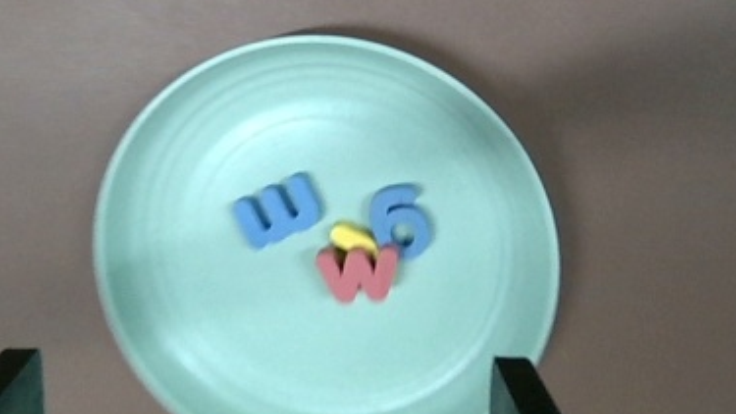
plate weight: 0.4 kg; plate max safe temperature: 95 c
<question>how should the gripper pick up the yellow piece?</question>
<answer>move the red w off it first, since it's partly covered, then pinch it gently.</answer>
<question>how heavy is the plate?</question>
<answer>0.4 kg</answer>
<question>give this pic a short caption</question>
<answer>colorful characters on a mint plate</answer>
<question>how much further forward from fingertips to the tiny yellow letter at pixel 352,236</question>
<answer>6.7 inches ahead.</answer>
<question>Would a move to the left bring the gripper in line with the tiny yellow letter at pixel 352,236? Write 1 for yes and 0 for no.</question>
<answer>0</answer>
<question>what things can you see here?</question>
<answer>a pale green plate on a brown surface with two blue pieces, a red one and a yellow one on it, plus the dark gripper tips at the bottom.</answer>
